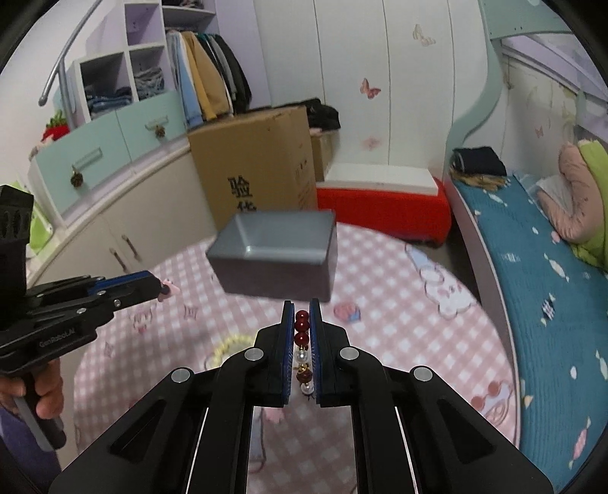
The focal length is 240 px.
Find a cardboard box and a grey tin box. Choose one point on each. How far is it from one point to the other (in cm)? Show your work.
Cardboard box: at (322, 141), depth ≈ 115.7 cm
Grey tin box: at (258, 249), depth ≈ 36.1 cm
Offset in the image plane ≈ 62.0 cm
Depth offset = 115.7 - 36.1 = 79.6 cm
Distance = sqrt(offset in the image plane^2 + depth offset^2) = sqrt(62.0^2 + 79.6^2) = 100.9 cm
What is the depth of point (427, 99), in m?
1.017
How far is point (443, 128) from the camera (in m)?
1.094
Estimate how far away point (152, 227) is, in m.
0.791
